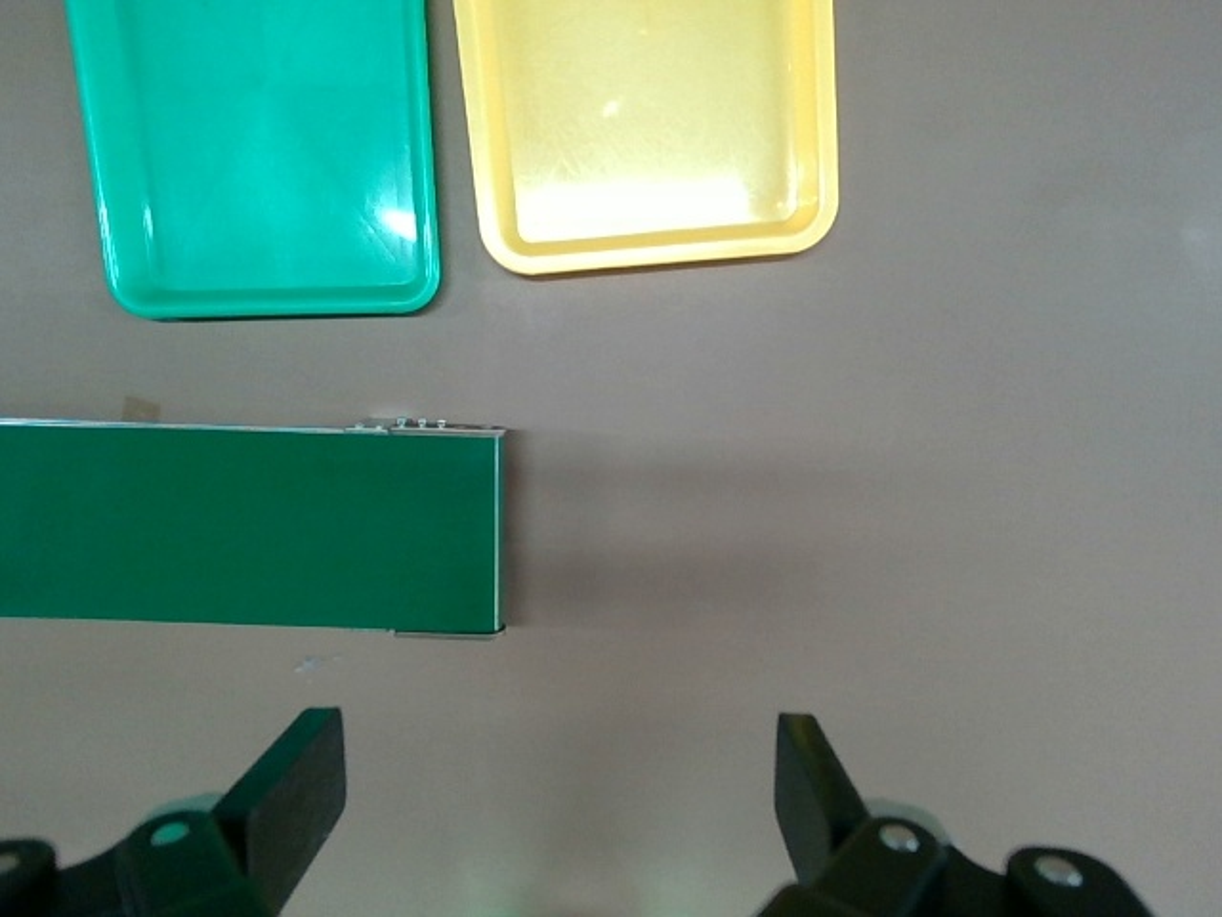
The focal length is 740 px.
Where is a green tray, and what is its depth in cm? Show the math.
Position in the image: (260, 134)
Endpoints: (93, 161), (431, 150)
Span in the image = √((431 - 93)² + (161 - 150)²) = 338 px
Actual span ≈ 24.7 cm
Depth = focal length × actual span / span in the image = 740 × 24.7 / 338 = 54.1 cm
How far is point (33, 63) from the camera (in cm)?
54.5
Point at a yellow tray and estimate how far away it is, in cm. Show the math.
Position in the image: (652, 132)
Endpoints: (469, 138), (834, 129)
Span in the image = √((834 - 469)² + (138 - 129)²) = 365 px
Actual span ≈ 26.6 cm
Depth = focal length × actual span / span in the image = 740 × 26.6 / 365 = 53.9 cm
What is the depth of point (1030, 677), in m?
0.636
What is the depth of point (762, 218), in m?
0.566
